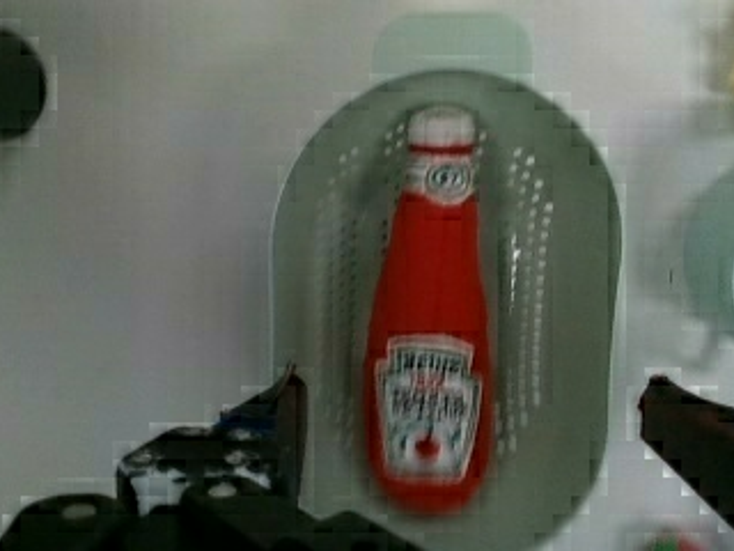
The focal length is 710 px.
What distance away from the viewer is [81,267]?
1.298 feet

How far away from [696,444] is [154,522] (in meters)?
0.109

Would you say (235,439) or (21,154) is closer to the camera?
(235,439)

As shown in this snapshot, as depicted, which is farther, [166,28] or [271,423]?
[166,28]

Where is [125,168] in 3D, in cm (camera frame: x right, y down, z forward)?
(-13.9, -6.1, 40.0)

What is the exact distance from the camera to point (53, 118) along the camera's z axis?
39.6 cm

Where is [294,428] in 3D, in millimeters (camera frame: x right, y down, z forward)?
(-13, 28, 131)

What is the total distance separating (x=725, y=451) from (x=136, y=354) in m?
0.318

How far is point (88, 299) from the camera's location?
15.48 inches

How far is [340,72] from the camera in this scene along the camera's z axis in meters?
0.390

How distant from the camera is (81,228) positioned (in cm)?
39.7

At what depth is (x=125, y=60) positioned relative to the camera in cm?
39.4

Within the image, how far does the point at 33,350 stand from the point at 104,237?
73 millimetres

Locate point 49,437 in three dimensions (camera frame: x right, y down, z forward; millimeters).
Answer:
(-171, 87, 377)

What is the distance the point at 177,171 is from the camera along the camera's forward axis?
0.401 m

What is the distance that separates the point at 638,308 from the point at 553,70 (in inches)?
5.48

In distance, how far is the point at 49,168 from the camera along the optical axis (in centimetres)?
39.6

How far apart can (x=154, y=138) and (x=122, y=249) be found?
6.6cm

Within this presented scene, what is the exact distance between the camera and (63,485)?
1.227 feet

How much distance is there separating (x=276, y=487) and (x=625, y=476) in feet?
1.116
